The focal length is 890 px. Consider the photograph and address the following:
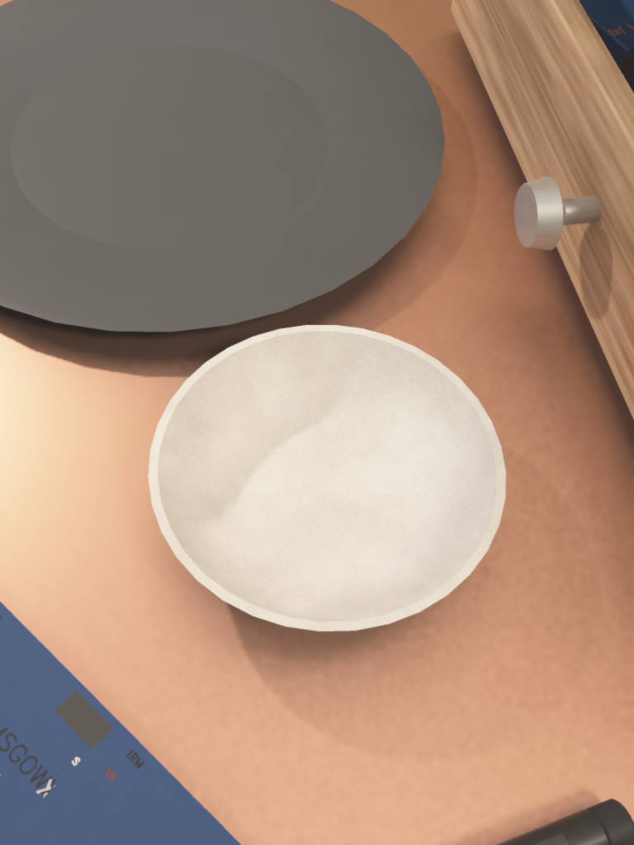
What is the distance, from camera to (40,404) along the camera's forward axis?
33.8 cm

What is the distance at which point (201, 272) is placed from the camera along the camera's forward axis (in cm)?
36.5

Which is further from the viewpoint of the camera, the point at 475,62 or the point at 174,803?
the point at 475,62

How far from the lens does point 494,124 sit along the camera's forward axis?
0.443 meters

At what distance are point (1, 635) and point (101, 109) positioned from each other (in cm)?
27.0

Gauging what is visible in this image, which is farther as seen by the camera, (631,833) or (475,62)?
(475,62)

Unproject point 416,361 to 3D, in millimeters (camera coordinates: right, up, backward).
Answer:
(36, 22, -324)

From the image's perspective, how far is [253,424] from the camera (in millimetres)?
328

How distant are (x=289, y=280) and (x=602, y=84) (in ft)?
0.454

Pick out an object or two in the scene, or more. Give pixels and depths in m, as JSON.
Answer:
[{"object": "plate", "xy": [201, 158], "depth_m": 0.415}]

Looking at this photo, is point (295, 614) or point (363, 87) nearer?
point (295, 614)

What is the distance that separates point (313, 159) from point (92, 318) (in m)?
0.140

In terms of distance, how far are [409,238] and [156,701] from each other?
225 mm

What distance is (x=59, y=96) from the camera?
0.436 meters

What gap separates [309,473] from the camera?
321 mm

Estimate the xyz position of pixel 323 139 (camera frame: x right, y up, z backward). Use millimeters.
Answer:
(3, 135, -425)

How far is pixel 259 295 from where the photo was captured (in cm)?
35.5

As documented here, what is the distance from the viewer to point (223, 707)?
0.277 meters
